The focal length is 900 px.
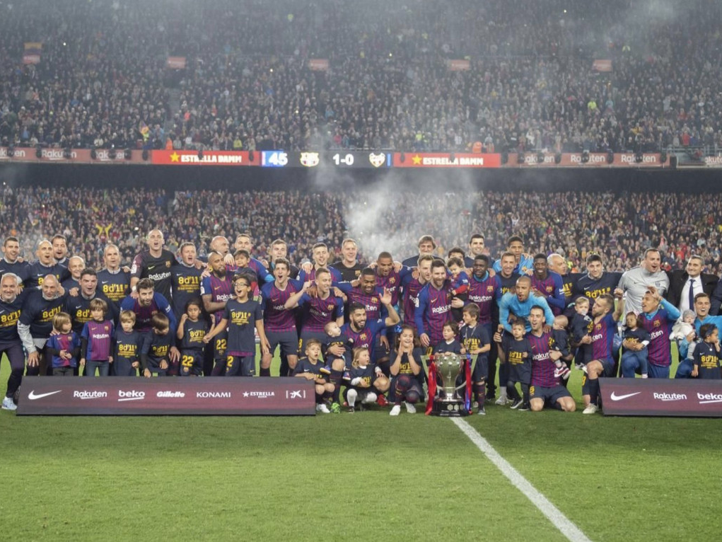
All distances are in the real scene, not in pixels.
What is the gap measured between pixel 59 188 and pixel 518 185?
831 inches

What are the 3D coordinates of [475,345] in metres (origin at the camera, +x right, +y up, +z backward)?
(1.38, -0.90, -10.80)

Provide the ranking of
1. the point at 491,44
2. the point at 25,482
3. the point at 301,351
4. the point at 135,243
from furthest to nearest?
the point at 491,44
the point at 135,243
the point at 301,351
the point at 25,482

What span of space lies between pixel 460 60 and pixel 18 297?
37932 mm

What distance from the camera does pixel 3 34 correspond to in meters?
45.5

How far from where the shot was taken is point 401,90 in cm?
4368

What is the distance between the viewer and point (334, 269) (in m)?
11.6

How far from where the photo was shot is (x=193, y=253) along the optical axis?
11451 millimetres

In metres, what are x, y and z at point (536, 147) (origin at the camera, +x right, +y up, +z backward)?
(7.87, 5.54, -40.04)

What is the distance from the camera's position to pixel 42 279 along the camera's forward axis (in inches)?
444

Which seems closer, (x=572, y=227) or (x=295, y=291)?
(x=295, y=291)

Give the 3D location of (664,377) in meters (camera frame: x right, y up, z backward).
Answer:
(3.62, -1.27, -10.60)

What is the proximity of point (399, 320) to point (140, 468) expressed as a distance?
4.52 meters

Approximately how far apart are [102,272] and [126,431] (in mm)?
2982

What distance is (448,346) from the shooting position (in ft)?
34.1

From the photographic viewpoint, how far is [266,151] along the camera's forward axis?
38.9 metres

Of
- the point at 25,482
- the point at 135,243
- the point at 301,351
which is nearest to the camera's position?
the point at 25,482

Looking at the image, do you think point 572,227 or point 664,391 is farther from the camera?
point 572,227

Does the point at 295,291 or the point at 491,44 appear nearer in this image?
the point at 295,291

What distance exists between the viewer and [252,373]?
1109 cm

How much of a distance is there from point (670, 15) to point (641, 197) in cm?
1289

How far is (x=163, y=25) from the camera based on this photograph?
46.7 meters

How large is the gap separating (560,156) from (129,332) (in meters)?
31.1
